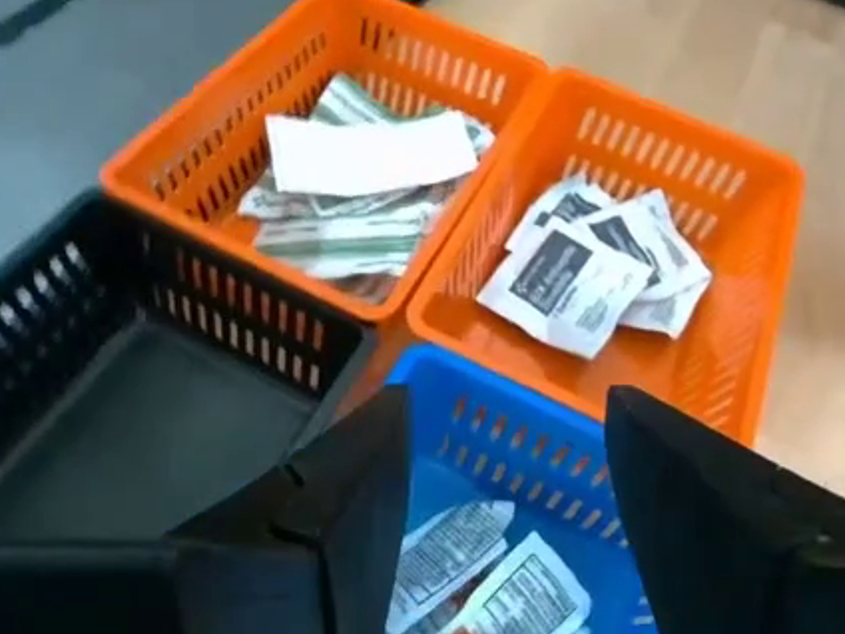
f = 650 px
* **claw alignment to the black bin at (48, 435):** 14.8 cm left / 6.1 cm down
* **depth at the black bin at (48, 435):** 21.8 cm
